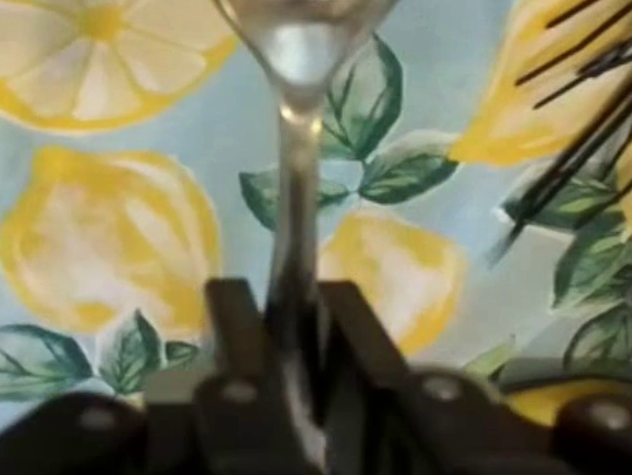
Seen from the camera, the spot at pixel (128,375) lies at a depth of 341 mm.
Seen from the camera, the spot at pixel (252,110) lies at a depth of 291 mm.
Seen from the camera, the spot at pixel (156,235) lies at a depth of 308 mm.
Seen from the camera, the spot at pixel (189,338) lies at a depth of 338 mm.
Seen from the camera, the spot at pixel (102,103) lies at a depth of 270 mm.
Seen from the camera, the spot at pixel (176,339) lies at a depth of 337 mm.
